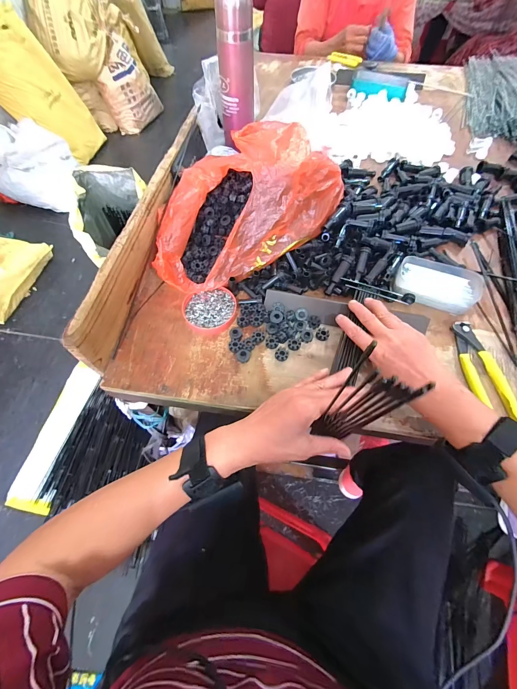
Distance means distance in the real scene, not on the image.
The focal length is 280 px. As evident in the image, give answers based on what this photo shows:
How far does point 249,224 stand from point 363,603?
1.741 ft

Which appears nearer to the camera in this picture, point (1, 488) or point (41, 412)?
point (1, 488)

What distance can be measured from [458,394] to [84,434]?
1238mm

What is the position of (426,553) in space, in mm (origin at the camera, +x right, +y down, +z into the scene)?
(228, 283, 381)

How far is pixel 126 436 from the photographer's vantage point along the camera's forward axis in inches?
39.87

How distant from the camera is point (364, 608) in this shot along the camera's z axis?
1.170ft

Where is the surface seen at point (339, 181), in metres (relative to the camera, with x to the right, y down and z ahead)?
(0.134, -0.271, 0.466)

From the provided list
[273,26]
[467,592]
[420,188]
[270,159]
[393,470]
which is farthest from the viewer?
[273,26]

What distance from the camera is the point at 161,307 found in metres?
0.449

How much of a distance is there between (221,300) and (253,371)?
0.129m

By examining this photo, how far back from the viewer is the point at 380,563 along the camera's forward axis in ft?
1.240

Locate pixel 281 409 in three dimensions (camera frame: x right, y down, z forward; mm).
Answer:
(25, 70, 303)

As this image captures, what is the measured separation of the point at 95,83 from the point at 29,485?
2.509 meters

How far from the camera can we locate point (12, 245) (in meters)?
1.444

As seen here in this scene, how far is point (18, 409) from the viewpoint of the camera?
1191 mm

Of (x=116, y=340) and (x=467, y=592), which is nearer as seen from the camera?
(x=116, y=340)

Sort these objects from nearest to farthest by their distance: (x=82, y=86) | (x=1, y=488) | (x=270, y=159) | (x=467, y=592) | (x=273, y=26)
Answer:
(x=270, y=159)
(x=467, y=592)
(x=1, y=488)
(x=273, y=26)
(x=82, y=86)

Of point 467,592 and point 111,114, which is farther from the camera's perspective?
point 111,114

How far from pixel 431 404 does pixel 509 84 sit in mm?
1054

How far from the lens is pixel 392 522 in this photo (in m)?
0.402

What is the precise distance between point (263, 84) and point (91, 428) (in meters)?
1.330

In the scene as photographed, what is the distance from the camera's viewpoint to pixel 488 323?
437mm

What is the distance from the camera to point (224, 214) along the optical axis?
49.1cm
